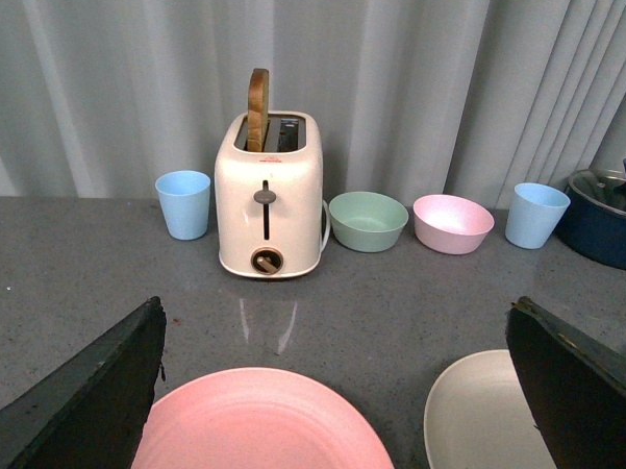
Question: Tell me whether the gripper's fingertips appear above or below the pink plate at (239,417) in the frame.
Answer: Above

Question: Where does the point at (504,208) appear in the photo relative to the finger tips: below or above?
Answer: Above

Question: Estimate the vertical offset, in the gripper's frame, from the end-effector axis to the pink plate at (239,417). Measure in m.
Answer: Down 0.276 m

